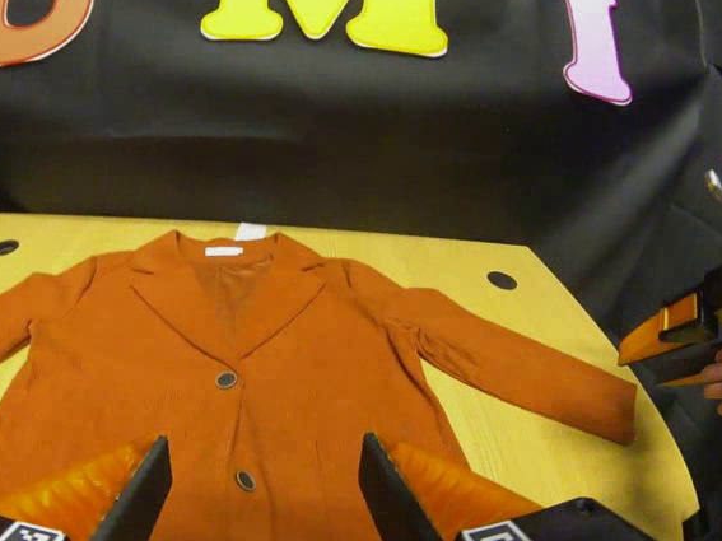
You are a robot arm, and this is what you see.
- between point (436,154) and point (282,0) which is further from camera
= point (436,154)
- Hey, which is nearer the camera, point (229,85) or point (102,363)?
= point (102,363)
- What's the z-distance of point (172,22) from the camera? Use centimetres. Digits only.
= 44.0
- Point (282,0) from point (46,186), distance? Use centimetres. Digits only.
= 54.3
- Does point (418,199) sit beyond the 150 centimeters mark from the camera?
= No
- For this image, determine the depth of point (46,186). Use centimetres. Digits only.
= 55.6
